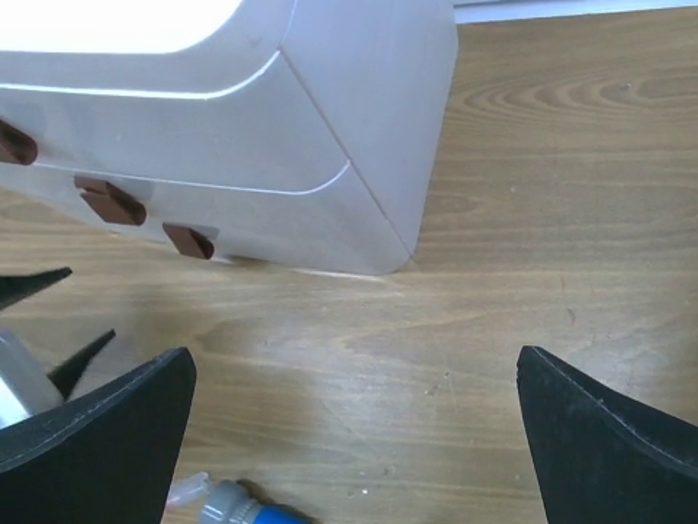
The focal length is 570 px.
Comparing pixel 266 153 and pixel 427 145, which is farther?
pixel 427 145

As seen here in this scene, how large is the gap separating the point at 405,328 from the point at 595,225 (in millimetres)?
137

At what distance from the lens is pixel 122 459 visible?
109mm

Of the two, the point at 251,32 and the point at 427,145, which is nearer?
the point at 251,32

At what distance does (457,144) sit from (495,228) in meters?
0.07

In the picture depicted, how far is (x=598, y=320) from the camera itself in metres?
0.34

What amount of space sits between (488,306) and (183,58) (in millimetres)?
257

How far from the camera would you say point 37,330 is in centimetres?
44.4

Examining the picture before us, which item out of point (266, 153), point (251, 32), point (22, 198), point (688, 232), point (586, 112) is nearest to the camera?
point (251, 32)

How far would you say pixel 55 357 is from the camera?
43.4cm

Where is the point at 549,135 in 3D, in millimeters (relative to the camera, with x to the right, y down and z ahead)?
(133, -83, 374)

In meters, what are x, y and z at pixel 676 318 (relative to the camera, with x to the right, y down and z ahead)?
(0.194, 0.033, 0.326)

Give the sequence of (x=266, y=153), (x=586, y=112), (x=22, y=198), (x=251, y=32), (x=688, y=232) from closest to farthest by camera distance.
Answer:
1. (x=251, y=32)
2. (x=266, y=153)
3. (x=688, y=232)
4. (x=586, y=112)
5. (x=22, y=198)

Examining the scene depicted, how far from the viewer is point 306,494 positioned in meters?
0.36

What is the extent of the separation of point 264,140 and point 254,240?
0.514ft

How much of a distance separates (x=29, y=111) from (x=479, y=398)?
0.899ft

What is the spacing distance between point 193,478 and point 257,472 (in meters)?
0.04

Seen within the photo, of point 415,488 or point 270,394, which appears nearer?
point 415,488

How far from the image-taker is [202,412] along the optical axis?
391mm

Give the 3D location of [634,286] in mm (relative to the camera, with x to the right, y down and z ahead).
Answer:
(174, 15, 337)

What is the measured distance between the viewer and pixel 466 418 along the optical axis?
344mm

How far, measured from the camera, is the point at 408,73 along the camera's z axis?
29.2 centimetres

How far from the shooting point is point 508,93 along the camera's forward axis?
389mm
